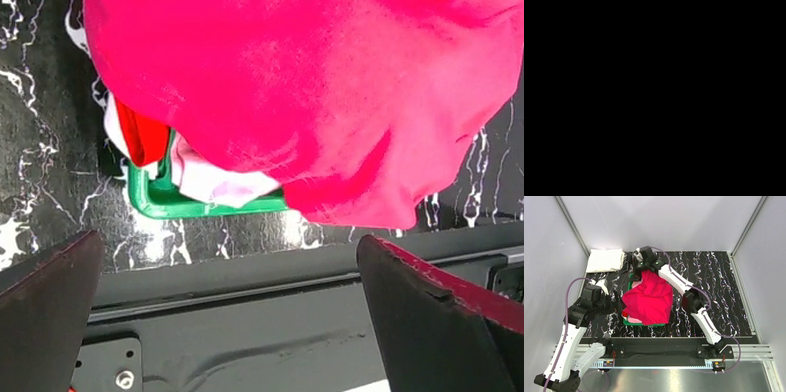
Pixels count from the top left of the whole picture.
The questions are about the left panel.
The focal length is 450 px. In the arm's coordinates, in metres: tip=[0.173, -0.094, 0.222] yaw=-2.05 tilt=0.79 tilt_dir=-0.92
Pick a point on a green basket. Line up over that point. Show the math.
Green basket: at (200, 206)
Going straight down, the gripper lands at: (136, 176)
Gap right in the picture ≈ 0.042 m
Gap up in the picture ≈ -0.022 m
Picture right, in the arm's axes = (cos(yaw), sin(yaw)) = (cos(-2.05), sin(-2.05)) = (-0.461, -0.887)
Picture up, in the arm's axes = (-sin(yaw), cos(yaw)) = (0.887, -0.461)
Move = gap right × picture right + gap up × picture up = 0.042 × (-0.461, -0.887) + (-0.022) × (0.887, -0.461) = (-0.039, -0.027) m
Goal = tip + move = (0.173, -0.094) + (-0.039, -0.027) = (0.134, -0.121) m
Distance to move = √((-0.039)² + (-0.027)²) = 0.047 m
Lined up already (within 0.02 m)? 0.047 ≥ 0.02, so no
